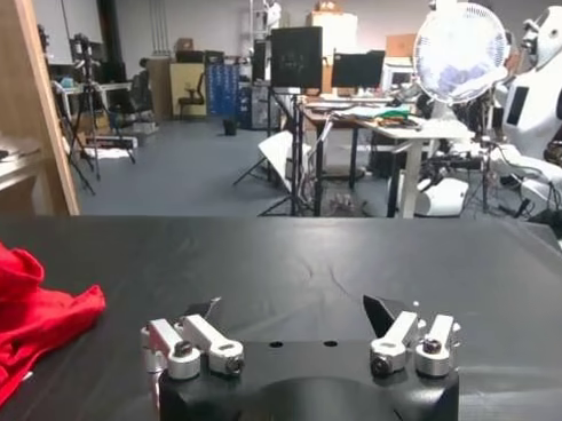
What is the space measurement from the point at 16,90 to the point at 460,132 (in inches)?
65.92

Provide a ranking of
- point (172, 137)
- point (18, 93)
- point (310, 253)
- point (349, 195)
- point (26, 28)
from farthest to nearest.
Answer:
point (172, 137) > point (349, 195) > point (18, 93) > point (26, 28) > point (310, 253)

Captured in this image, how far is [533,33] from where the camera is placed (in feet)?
5.075

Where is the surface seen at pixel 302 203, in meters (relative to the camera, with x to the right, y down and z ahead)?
(0.149, -0.051, 2.610)

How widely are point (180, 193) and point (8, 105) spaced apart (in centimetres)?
194.5

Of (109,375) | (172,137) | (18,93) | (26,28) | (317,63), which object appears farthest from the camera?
(172,137)

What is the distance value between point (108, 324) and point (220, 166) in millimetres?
3822

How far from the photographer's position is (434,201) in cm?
267.1

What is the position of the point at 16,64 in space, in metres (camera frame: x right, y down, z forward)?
(-0.934, -0.515, 1.318)

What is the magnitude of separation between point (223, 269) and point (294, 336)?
0.519 ft

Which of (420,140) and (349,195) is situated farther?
(349,195)

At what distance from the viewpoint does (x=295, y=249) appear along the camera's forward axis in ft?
1.804

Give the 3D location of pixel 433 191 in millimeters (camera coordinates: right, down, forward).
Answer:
(1086, -134, 2700)

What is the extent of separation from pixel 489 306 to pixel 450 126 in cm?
127.9

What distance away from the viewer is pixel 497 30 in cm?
138.6

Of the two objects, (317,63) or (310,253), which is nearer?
(310,253)

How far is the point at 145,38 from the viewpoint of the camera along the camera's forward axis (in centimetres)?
667.8

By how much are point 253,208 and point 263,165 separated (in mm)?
1175

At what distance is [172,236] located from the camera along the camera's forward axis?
23.17 inches

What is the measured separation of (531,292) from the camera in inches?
17.69

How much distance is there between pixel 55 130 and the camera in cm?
103.3

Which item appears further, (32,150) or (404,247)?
(32,150)

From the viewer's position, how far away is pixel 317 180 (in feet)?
7.542
